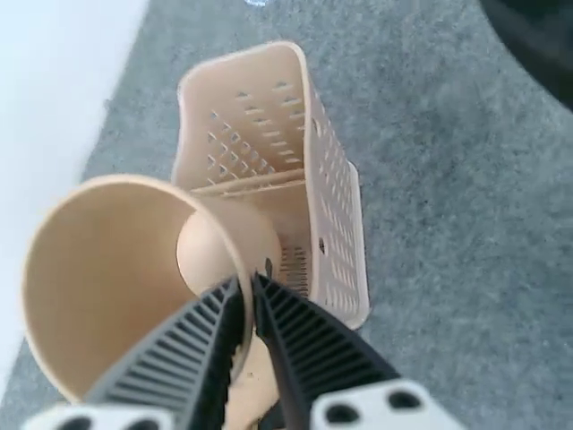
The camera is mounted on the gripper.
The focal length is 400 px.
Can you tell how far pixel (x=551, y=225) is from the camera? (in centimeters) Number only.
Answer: 28.1
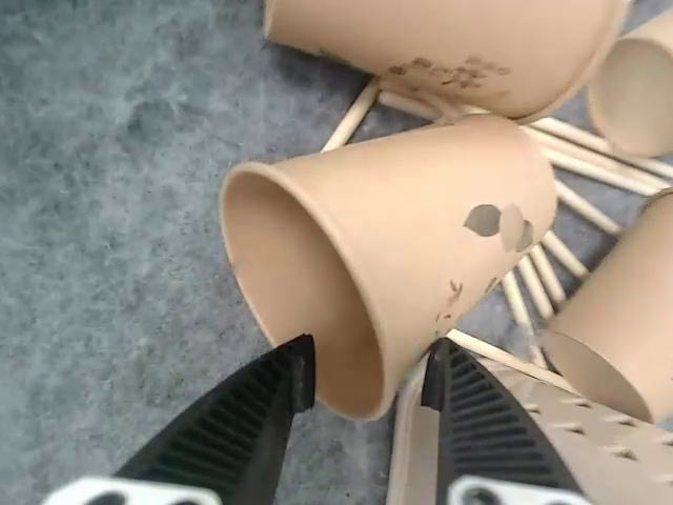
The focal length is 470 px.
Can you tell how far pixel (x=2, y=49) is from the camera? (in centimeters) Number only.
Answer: 11.9
